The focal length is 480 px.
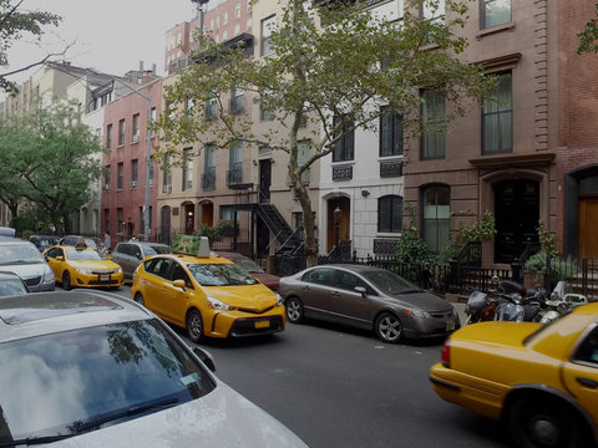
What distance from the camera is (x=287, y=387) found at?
6256 mm

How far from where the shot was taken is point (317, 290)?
1037 centimetres

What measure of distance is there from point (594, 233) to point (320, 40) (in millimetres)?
9283

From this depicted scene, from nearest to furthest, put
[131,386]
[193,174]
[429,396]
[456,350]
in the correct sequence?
[131,386] < [456,350] < [429,396] < [193,174]

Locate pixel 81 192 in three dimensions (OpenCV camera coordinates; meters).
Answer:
(-14.53, -2.13, 32.56)

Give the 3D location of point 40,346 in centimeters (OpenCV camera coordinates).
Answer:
(-170, 81, 320)

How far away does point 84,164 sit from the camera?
109 feet

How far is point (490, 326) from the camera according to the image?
5.44m

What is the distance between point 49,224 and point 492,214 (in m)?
37.5

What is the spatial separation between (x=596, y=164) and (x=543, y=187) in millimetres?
1474

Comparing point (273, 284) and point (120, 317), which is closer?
point (120, 317)

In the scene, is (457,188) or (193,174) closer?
(457,188)

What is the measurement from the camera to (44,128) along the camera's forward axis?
31153 millimetres

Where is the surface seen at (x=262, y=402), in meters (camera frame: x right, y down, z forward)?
(-0.43, 2.11, 5.70)

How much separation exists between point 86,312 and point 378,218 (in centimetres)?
1575

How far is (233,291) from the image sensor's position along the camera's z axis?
885 cm

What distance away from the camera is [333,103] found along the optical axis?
1325 centimetres

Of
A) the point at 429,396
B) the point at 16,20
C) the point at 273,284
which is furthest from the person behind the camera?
the point at 273,284

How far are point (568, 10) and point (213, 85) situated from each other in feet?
34.9

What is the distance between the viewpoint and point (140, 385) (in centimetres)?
324

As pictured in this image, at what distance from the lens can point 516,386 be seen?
4323 millimetres

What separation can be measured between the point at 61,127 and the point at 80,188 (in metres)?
4.04

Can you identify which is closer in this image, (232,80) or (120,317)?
(120,317)
